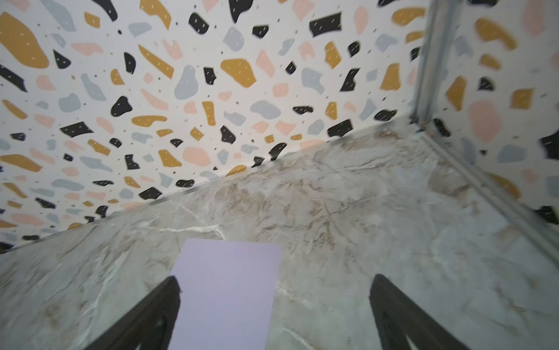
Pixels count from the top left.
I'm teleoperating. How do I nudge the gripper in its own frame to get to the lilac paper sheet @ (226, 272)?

left by 76 millimeters, down by 184 millimeters, forward by 150 millimeters

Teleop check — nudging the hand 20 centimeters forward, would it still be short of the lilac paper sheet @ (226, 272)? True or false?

false

